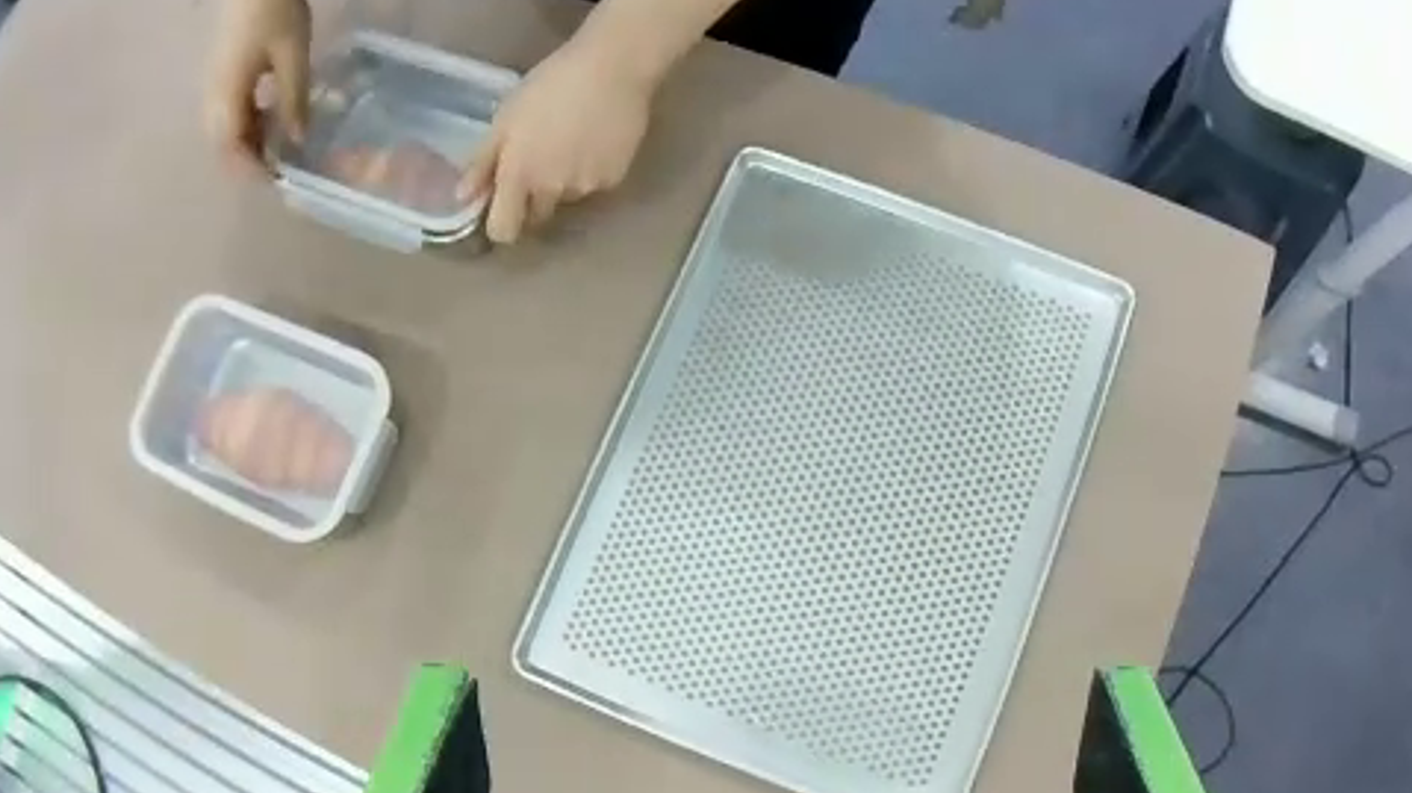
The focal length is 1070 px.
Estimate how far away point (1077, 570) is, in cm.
68.8
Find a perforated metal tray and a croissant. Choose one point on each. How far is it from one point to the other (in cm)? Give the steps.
Perforated metal tray: at (791, 585), depth ≈ 69.1 cm
Croissant: at (281, 443), depth ≈ 70.8 cm
Gap across the image ≈ 37.5 cm
Depth gap = 70.8 - 69.1 = 1.7 cm
Distance = sqrt(gap across the image^2 + depth gap^2) = sqrt(37.5^2 + 1.7^2) = 37.5 cm
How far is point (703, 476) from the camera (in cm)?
71.2
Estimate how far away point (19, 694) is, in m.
0.802
